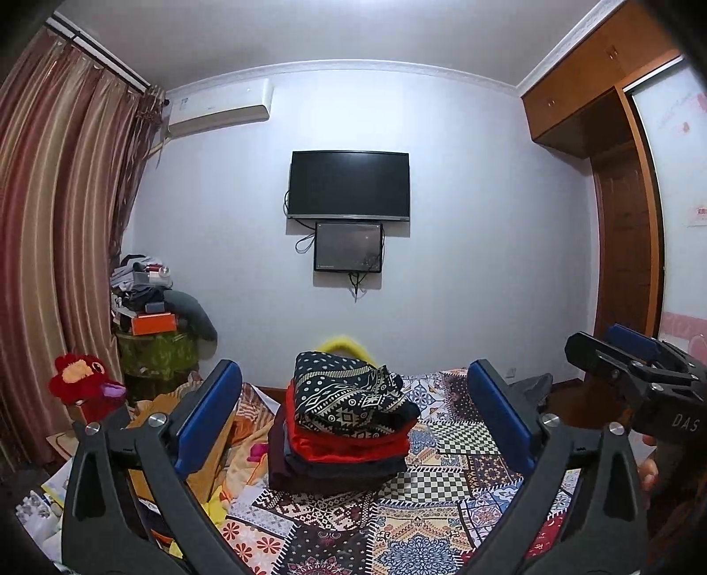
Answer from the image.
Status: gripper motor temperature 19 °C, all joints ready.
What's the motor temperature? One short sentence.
The gripper motor temperature is 19 °C.
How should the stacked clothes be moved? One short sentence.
Support the stack from underneath and keep it level so the folds stay neat.
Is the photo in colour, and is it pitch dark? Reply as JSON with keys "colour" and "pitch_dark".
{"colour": true, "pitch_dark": false}
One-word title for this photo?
Bedroom
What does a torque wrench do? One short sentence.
It tightens a bolt or nut to a set torque.
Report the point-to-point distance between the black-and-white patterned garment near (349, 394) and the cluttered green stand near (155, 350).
131 cm
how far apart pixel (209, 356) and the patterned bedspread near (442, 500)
165 cm
